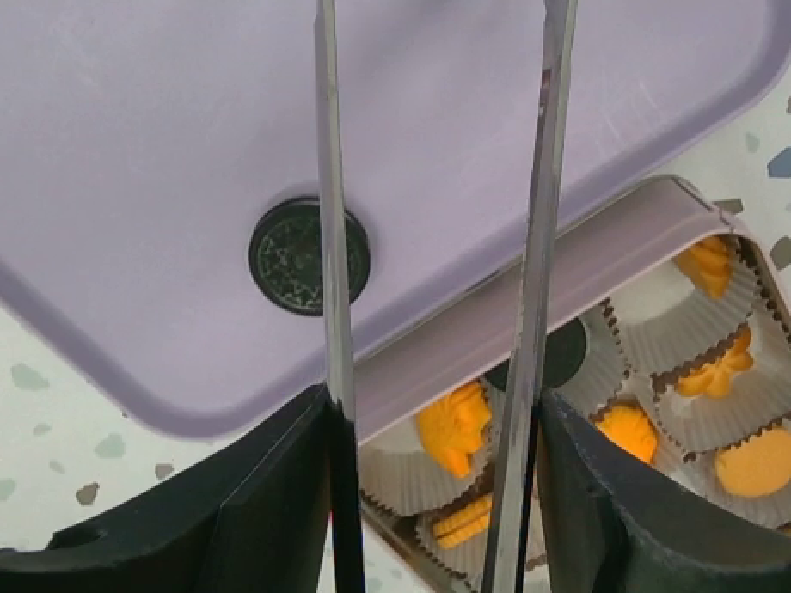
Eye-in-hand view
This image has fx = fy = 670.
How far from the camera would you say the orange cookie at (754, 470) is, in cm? 31.4 cm
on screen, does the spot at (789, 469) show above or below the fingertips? below
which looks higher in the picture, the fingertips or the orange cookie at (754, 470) the fingertips
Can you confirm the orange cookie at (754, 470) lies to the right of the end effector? yes
